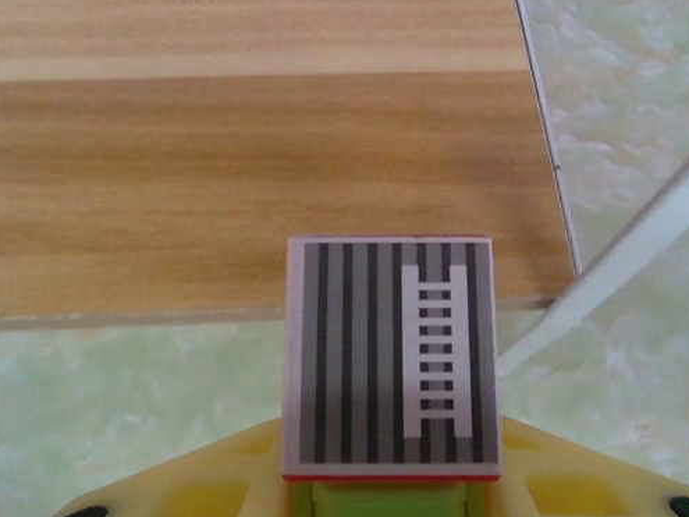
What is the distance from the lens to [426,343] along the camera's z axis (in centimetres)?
6.9

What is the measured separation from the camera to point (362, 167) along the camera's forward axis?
0.16m

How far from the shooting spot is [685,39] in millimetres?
381

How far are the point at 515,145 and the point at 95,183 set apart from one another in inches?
4.97

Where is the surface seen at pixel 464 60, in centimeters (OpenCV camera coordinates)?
(4.0, -6.6, 17.6)

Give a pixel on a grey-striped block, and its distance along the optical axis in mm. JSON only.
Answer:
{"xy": [390, 353], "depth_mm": 69}

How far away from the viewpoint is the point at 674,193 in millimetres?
86

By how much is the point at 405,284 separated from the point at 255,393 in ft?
0.80

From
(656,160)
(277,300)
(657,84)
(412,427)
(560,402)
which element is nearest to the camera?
(412,427)

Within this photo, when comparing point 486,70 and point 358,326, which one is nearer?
point 358,326

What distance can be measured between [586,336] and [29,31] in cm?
29.7

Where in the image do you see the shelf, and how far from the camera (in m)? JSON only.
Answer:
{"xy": [208, 105], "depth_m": 0.171}

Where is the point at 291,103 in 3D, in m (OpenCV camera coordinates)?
(-0.017, -0.049, 0.171)

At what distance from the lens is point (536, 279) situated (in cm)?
14.6

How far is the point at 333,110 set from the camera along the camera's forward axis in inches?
6.65

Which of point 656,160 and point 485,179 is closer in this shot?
point 485,179

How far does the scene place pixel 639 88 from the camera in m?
0.37

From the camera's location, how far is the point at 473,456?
6.6 centimetres

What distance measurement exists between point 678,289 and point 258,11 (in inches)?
11.06
